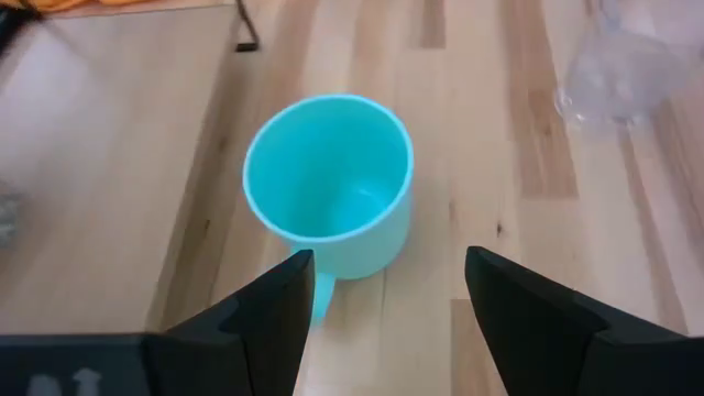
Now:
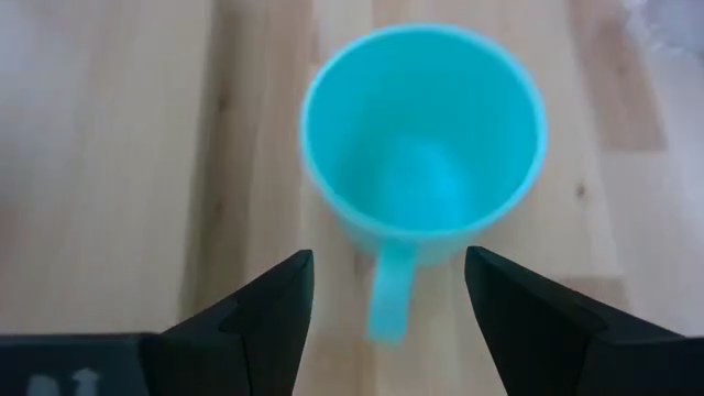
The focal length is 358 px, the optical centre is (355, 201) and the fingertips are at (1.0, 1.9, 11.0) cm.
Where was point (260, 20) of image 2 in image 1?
[259, 83]
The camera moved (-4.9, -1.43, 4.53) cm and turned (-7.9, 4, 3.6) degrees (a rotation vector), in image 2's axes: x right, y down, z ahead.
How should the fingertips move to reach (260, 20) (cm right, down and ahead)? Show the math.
Match in image 1: (259, 83)
Lens distortion: small
With the camera's turn undone = (259, 83) rotated by (7.9, -4, -3.6) degrees = (216, 30)
Disparity in x = 216 - 260 = -44 px
Pixels from centre = 216 - 355 = -139 px
Depth = (focal length × move right - pixels from centre × move ahead) / disparity = (358 × (-4.9) - (-139) × 4.53) / (-44) = (-1754.2 - (-629.67)) / (-44) = -1124.53 / (-44) = 25.6 cm
Right of the camera ≈ -6.9 cm
Down from the camera ≈ -13.1 cm
From the fingertips = (right, down, depth) - fingertips = (-6.9, -13.1, 25.6) - (1.0, 1.9, 11.0) = (-7.9, -15.0, 14.6) cm
Between the fingers? no
